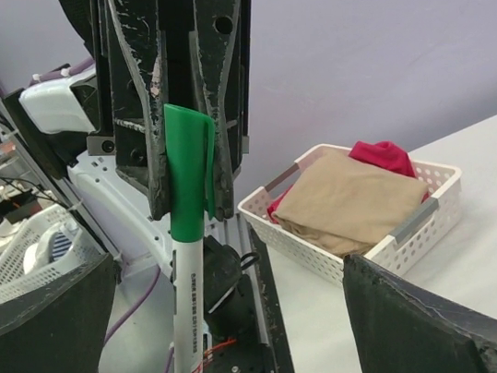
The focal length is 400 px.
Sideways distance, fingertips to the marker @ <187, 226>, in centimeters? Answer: left: 1.2 centimeters
